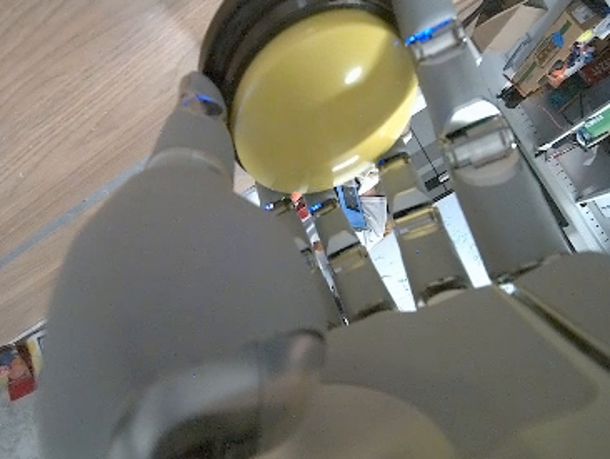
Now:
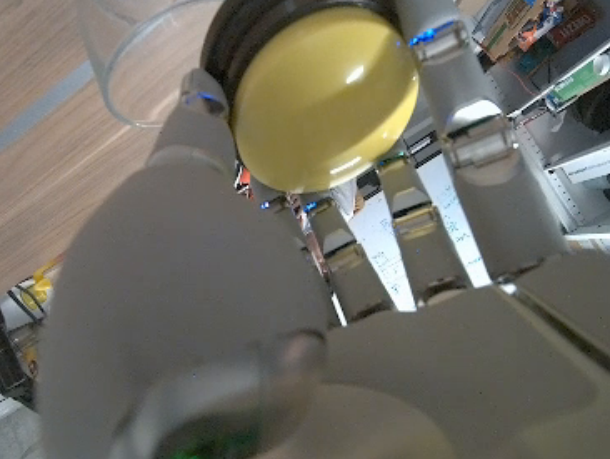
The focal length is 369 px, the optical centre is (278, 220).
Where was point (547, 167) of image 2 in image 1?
[579, 200]
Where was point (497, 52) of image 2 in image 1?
[527, 88]
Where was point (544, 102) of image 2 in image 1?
[575, 137]
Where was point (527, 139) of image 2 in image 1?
[559, 171]
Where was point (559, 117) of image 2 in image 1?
[591, 152]
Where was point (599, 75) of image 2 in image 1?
out of view
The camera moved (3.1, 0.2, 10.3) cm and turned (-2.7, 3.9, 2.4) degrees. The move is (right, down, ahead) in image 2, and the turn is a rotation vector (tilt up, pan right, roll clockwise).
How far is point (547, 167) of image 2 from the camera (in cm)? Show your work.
Same point in image 1: (579, 200)
Lens distortion: small
With the camera's turn undone = (579, 200) rotated by (2.7, -3.9, -2.4) degrees = (539, 172)
Parallax in x = 539 - 547 = -8 px, too small to triangulate
Depth by eye ≈ 187.9 cm
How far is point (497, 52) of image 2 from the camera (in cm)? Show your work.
Same point in image 1: (527, 88)
Lens distortion: small, but non-square pixels can throw off triangulation
Depth by eye ≈ 157.9 cm
